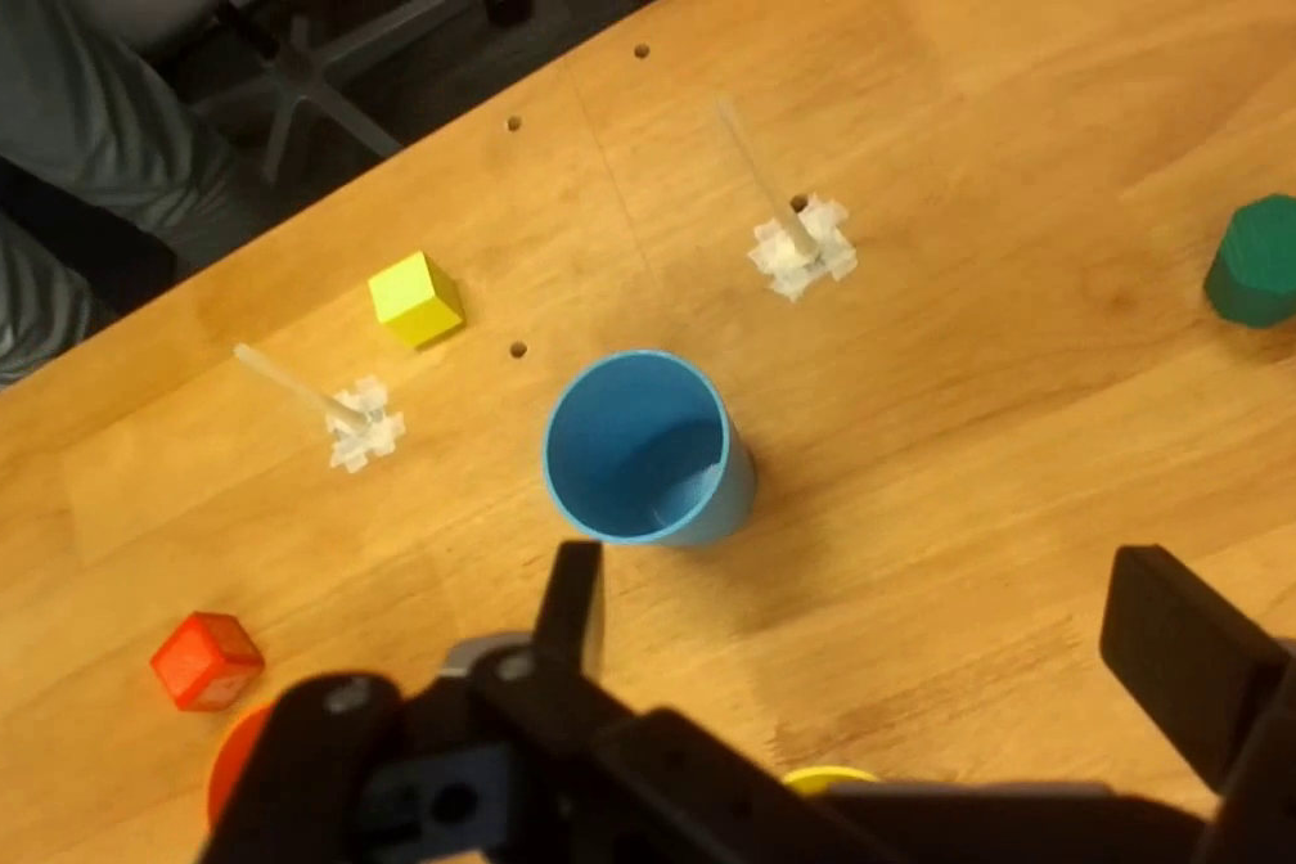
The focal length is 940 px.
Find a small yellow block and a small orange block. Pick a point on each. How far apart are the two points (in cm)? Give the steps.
Small yellow block: pixel (417, 297), depth ≈ 48.1 cm
Small orange block: pixel (205, 664), depth ≈ 47.7 cm
Difference across the image ≈ 21.4 cm
Depth difference = 48.1 - 47.7 = 0.4 cm
Straight-line distance = sqrt(difference across the image^2 + depth difference^2) = sqrt(21.4^2 + 0.4^2) = 21.4 cm
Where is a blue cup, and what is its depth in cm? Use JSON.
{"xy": [651, 477], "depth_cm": 44.1}
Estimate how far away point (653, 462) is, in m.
0.44
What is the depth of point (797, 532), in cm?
42.2
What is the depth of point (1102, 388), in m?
0.39
